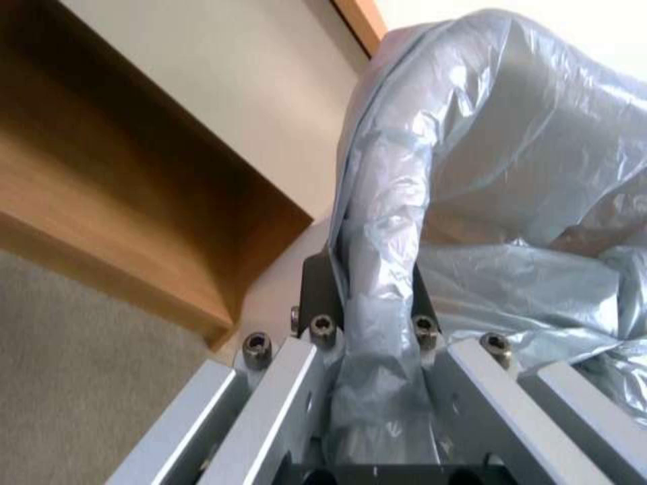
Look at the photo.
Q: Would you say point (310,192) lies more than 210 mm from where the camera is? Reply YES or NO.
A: YES.
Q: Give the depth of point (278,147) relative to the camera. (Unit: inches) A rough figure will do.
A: 14 in.
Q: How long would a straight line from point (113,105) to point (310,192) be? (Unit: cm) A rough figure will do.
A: 37 cm.
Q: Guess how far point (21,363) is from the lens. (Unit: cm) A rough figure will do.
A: 36 cm.
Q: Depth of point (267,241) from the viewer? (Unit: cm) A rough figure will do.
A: 53 cm.
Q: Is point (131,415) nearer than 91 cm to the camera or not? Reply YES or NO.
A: YES.
